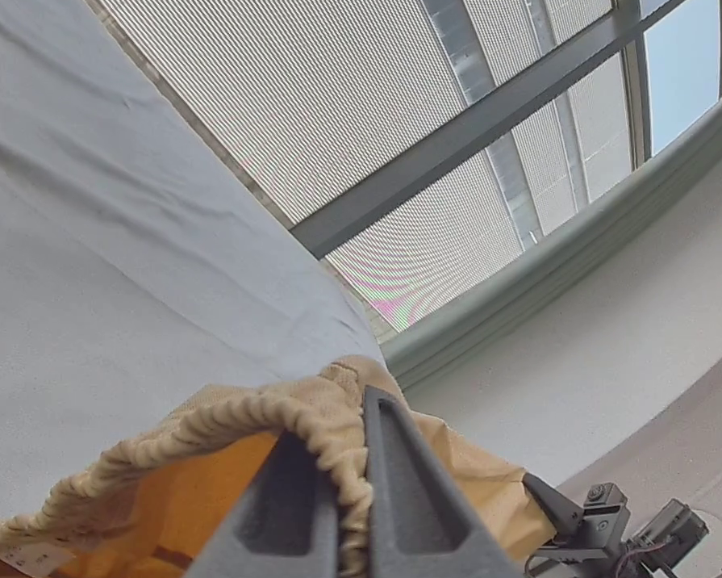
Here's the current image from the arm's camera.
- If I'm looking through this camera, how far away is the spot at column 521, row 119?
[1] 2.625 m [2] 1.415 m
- 2
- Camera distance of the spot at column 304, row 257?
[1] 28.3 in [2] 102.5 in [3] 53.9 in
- 3
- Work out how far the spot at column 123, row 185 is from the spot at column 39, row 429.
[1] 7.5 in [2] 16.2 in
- 2
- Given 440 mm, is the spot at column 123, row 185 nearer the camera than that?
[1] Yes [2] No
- 2
